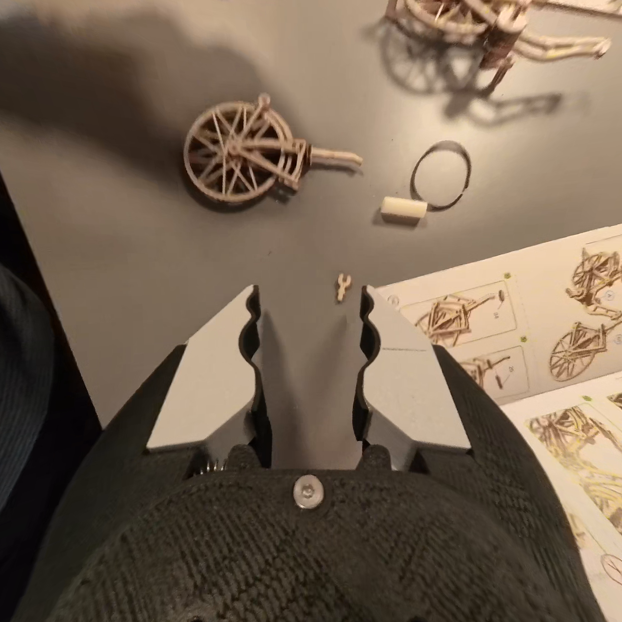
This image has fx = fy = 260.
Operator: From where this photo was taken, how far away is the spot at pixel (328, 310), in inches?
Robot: 6.5 in
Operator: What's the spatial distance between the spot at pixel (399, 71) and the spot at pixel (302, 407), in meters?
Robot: 0.238 m
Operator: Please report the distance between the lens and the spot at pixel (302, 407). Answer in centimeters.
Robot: 16.0 cm
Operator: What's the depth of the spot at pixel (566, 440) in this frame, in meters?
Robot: 0.139 m
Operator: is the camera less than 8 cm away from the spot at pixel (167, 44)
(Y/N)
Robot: N
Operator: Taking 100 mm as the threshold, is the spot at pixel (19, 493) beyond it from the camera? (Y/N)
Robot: Y
